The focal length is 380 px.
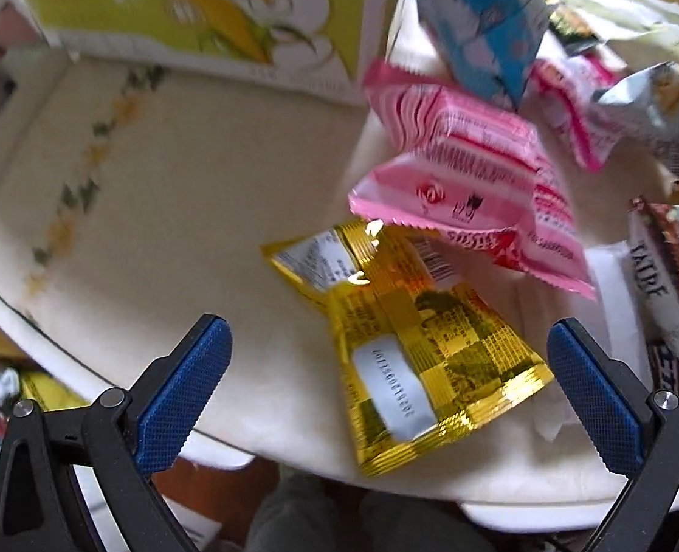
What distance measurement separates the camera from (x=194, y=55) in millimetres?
194

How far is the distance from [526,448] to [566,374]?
9.9 centimetres

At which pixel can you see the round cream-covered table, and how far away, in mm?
(179, 182), 206 mm

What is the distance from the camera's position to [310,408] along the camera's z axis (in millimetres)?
175

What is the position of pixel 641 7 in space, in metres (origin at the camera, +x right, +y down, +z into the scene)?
(0.695, -0.601, 0.483)

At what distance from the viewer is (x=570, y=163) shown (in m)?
0.202

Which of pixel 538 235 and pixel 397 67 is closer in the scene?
pixel 538 235

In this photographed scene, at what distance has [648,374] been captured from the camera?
15.4 centimetres

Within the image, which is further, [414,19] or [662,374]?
[414,19]

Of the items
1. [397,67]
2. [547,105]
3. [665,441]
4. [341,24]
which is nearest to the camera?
[665,441]

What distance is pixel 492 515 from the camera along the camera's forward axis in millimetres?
152

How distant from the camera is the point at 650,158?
0.669ft

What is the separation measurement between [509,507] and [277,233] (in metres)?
0.192

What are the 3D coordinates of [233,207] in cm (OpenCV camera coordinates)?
(-6.0, -3.6, 20.1)

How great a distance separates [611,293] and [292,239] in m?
0.164

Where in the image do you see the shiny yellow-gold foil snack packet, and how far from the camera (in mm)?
(410, 334), 146 mm

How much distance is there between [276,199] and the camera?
201mm

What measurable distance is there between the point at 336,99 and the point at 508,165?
0.122m

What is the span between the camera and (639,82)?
149 mm
